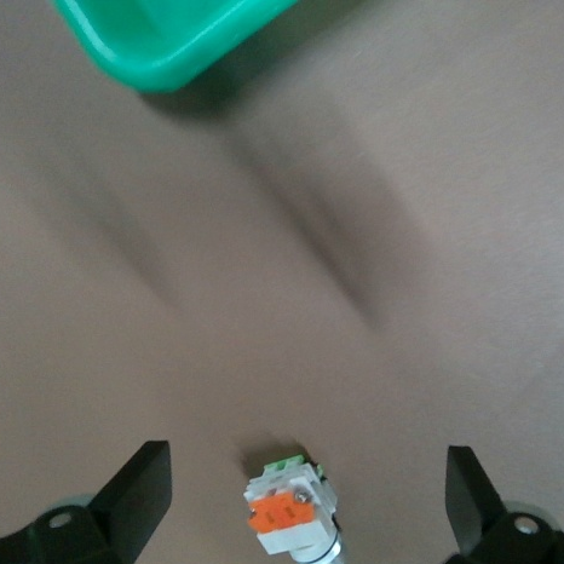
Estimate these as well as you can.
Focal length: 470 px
- Distance from the end of the fingers to the green tray seen at (154, 45), please.
A) 8.7 centimeters
B) 16.6 centimeters
- B
